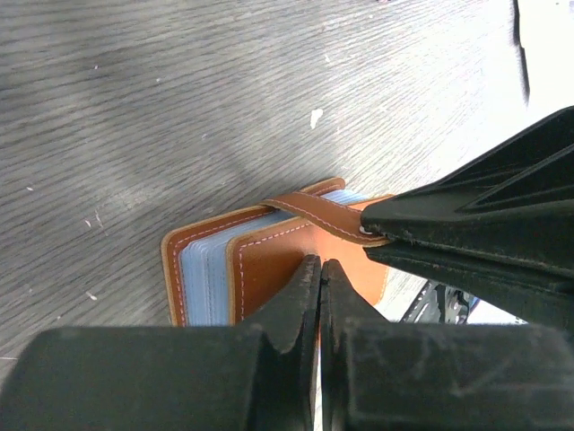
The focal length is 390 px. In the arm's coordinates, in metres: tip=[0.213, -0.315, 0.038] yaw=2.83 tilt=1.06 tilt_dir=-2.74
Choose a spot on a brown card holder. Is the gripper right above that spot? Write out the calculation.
Brown card holder: at (265, 251)
Spot straight below the gripper: (260, 248)
Gap right in the picture: about -0.027 m
Gap up in the picture: about 0.013 m
Picture right, in the arm's axes = (cos(yaw), sin(yaw)) = (cos(2.83), sin(2.83)) = (-0.952, 0.307)
Picture up, in the arm's axes = (-sin(yaw), cos(yaw)) = (-0.307, -0.952)
Move = gap right * picture right + gap up * picture up = -0.027 * (-0.952, 0.307) + 0.013 * (-0.307, -0.952) = (0.022, -0.021) m
Goal = tip + move = (0.213, -0.315) + (0.022, -0.021) = (0.235, -0.336) m
Distance to move = sqrt(0.022^2 + (-0.021)^2) = 0.030 m
Lined up (within 0.02 m)? 0.030 >= 0.02, so no
